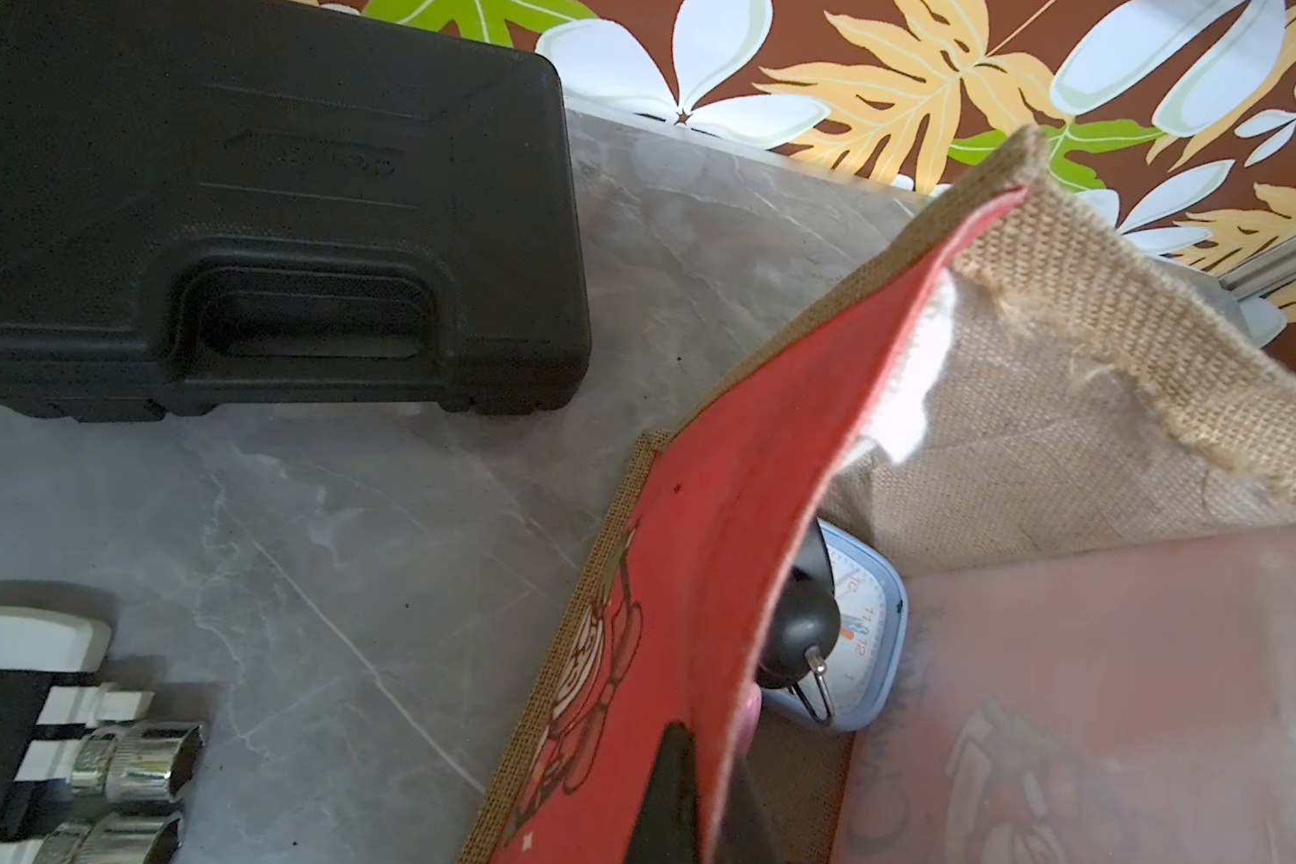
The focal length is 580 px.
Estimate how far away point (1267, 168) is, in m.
0.56
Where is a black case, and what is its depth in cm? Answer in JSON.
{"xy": [261, 204], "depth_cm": 24.3}
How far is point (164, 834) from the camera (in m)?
0.21
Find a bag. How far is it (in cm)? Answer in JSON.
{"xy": [1197, 742], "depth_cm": 19.5}
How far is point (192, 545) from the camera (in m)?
0.25
